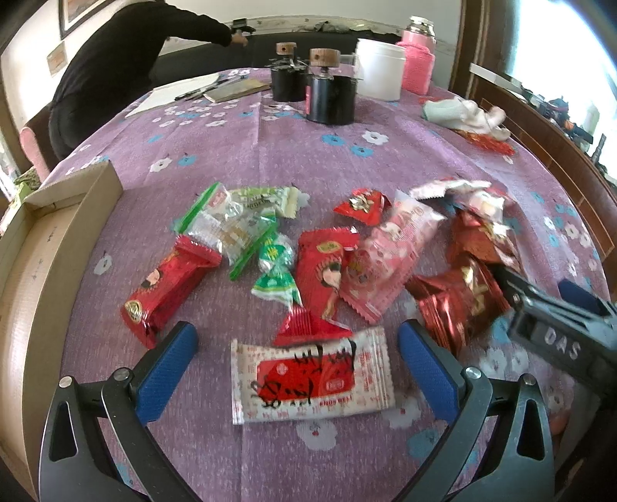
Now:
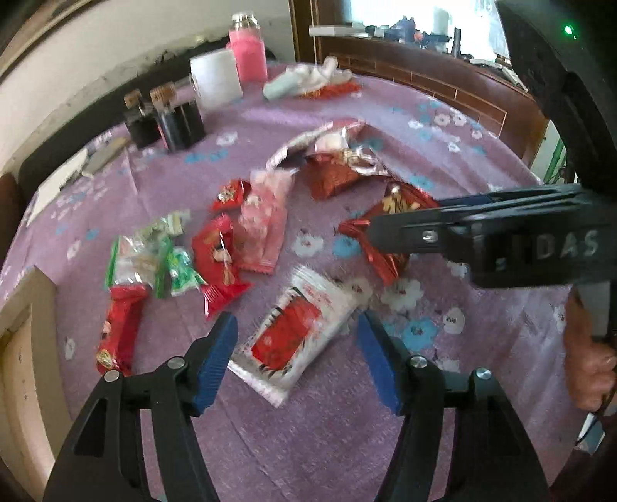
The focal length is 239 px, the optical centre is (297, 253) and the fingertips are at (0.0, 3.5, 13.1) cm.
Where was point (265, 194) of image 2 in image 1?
[407, 228]
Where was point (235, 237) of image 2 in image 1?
[354, 261]
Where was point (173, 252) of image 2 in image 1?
[275, 239]
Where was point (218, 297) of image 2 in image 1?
[305, 326]
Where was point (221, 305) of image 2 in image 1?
[302, 335]
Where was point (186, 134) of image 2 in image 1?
[333, 110]
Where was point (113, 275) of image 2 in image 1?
[190, 222]
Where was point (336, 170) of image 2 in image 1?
[480, 241]
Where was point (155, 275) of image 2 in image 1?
[240, 252]
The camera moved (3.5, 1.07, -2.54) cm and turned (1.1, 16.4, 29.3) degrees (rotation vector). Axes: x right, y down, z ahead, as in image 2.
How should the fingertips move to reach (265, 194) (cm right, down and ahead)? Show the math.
In image 1: (407, 228)
Lens distortion: too large to triangulate
Depth by eye ≈ 16.3 cm
Right of the camera = (x - centre x) * depth / focal length = (265 - 297) * 16.3 / 239 = -2.2 cm
Down from the camera = (y - centre y) * depth / focal length = (194 - 253) * 16.3 / 239 = -4.0 cm
From the fingertips = (right, down, depth) - fingertips = (-2.2, -4.0, 16.3) - (0.0, 3.5, 13.1) = (-2.2, -7.5, 3.2) cm
Would the fingertips close on that exact spot? no
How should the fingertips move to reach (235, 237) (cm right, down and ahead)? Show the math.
In image 1: (354, 261)
Lens distortion: small
Without the rotation = (354, 261) rotated by (-1.1, -16.4, -29.3) degrees = (285, 254)
Disparity in x = 285 - 235 = 50 px
Pixels from centre = 285 - 297 = -12 px
Depth = (focal length * move right - pixels from centre * move ahead) / disparity = (239 * 3.5 - (-12) * (-2.54)) / 50 = (836.5 - 30.48) / 50 = 806.02 / 50 = 16.1 cm
Right of the camera = (x - centre x) * depth / focal length = (235 - 297) * 16.1 / 239 = -4.2 cm
Down from the camera = (y - centre y) * depth / focal length = (237 - 253) * 16.1 / 239 = -1.1 cm
From the fingertips = (right, down, depth) - fingertips = (-4.2, -1.1, 16.1) - (0.0, 3.5, 13.1) = (-4.2, -4.6, 3.0) cm
Would the fingertips close on that exact spot? no
